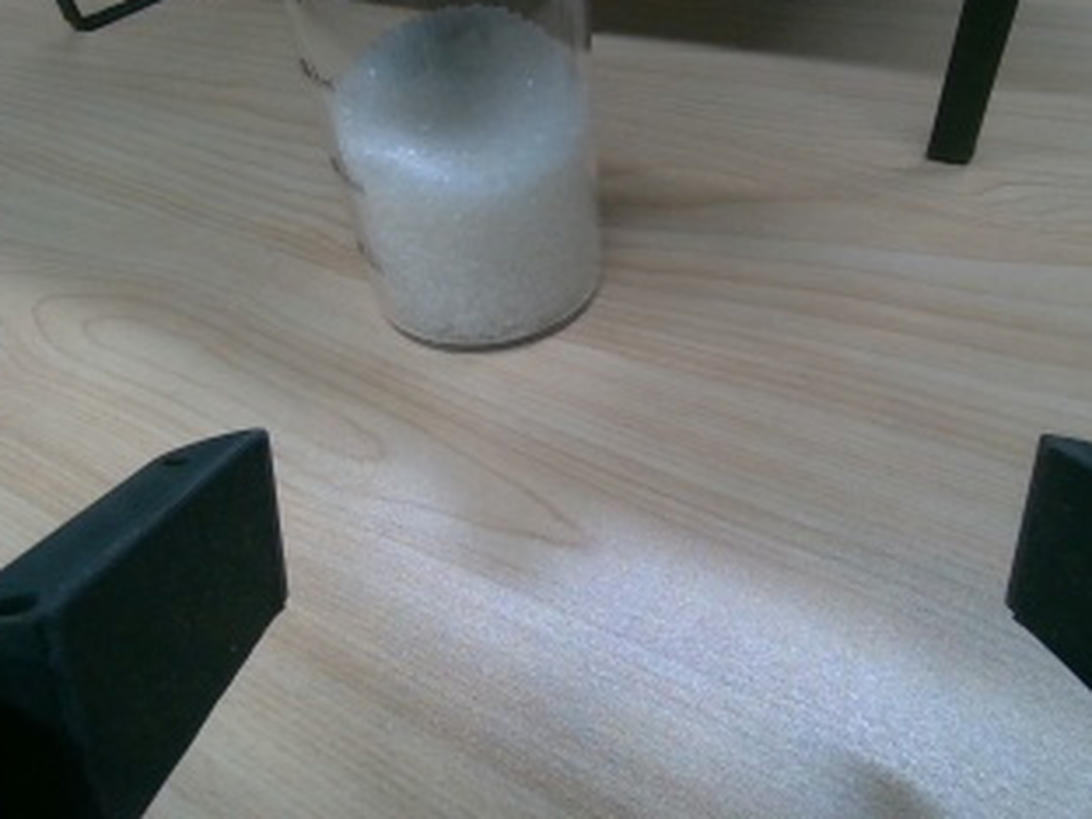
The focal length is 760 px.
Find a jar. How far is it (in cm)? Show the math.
Location: (467, 173)
Edge pixels: (338, 166), (590, 155)
Span in the image = √((590 - 338)² + (166 - 155)²) = 252 px
Physical span ≈ 6.7 cm
Depth = focal length × physical span / span in the image = 760 × 6.7 / 252 = 20.2 cm
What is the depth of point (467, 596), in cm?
17.2
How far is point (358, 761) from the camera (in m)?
0.149
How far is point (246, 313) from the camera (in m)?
0.252
